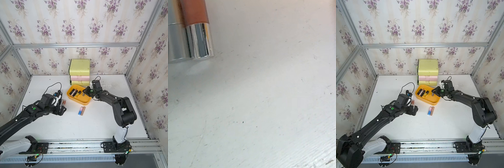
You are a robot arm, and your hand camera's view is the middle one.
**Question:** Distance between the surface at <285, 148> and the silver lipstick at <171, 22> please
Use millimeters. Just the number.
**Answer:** 166

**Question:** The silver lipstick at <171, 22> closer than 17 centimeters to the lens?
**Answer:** No.

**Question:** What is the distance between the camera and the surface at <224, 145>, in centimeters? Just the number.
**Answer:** 24.2

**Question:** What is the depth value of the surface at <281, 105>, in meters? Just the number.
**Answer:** 0.248

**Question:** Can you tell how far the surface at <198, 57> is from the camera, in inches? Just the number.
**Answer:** 8.7

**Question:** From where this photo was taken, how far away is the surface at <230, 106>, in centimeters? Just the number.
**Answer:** 24.3

